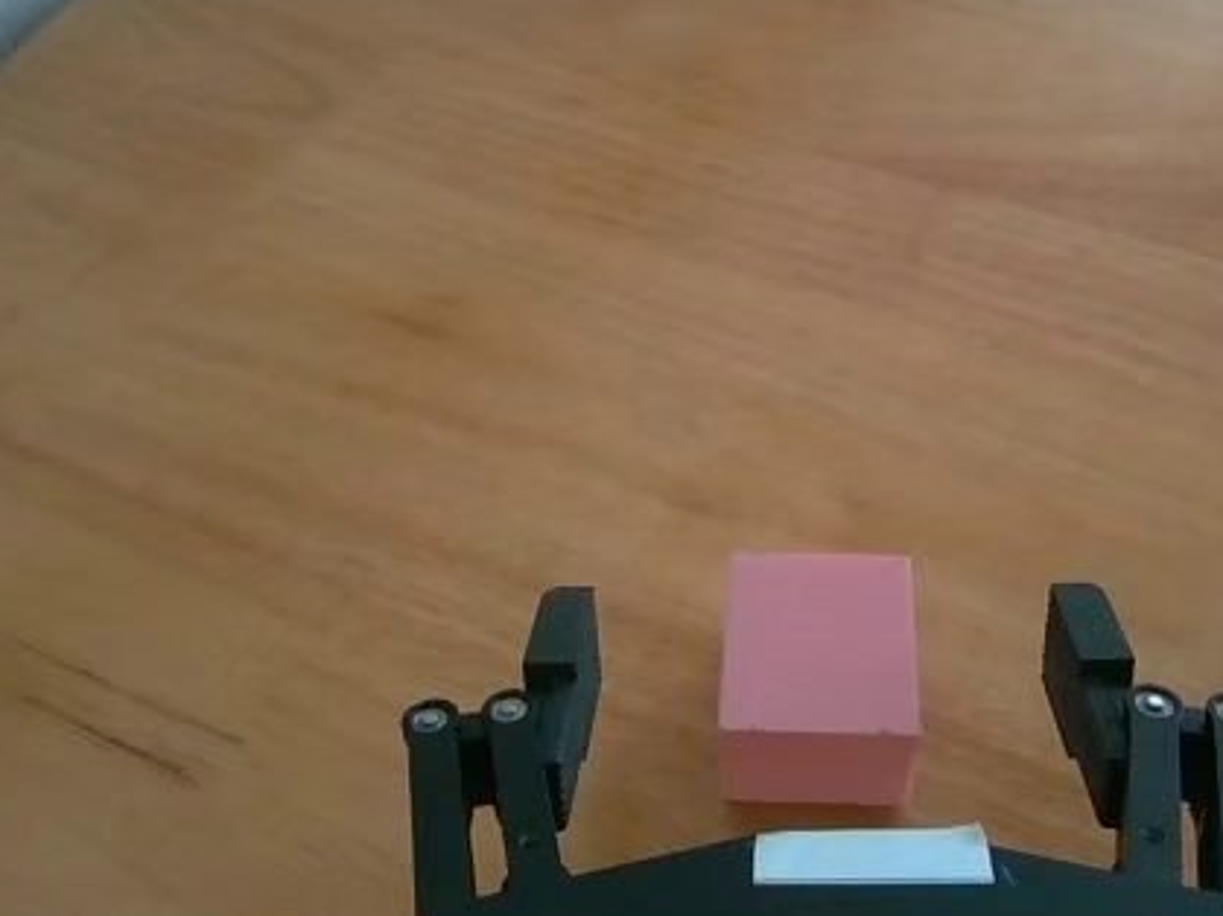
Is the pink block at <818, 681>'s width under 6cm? yes
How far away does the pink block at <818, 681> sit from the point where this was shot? 17.2cm, roughly.
